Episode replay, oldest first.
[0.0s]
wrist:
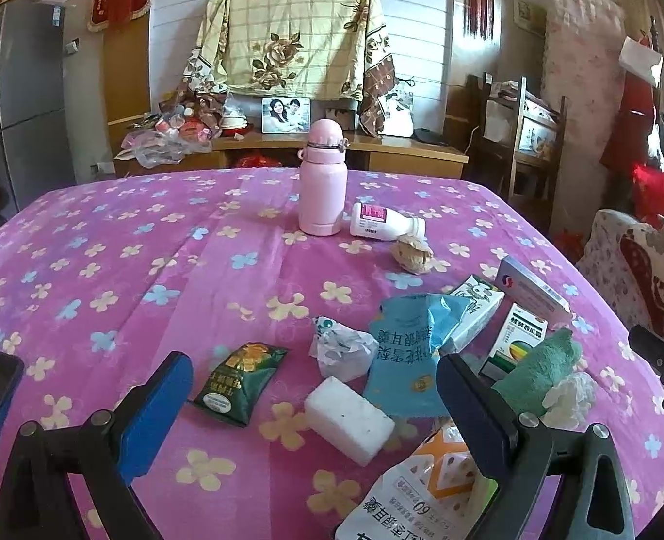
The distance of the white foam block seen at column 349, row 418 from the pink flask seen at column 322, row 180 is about 312 mm.
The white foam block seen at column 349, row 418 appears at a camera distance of 172 mm.
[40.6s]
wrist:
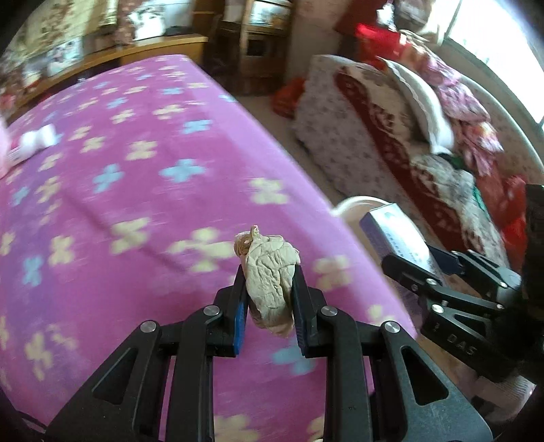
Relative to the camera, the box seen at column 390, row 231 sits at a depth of 147 mm.
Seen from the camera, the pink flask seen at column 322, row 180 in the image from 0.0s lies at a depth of 396 mm.
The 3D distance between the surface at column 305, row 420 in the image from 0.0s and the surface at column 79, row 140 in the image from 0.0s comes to 2216 mm.
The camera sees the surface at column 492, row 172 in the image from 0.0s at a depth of 1402 mm.
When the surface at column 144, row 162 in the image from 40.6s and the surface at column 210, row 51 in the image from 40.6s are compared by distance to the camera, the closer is the surface at column 144, row 162 in the image from 40.6s.
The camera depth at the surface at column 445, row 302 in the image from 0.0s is 234 mm.
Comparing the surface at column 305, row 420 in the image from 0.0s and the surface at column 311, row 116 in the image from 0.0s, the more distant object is the surface at column 311, row 116 in the image from 0.0s.
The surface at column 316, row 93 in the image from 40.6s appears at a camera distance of 760 mm.
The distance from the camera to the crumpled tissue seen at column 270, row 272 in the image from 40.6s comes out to 99 mm.
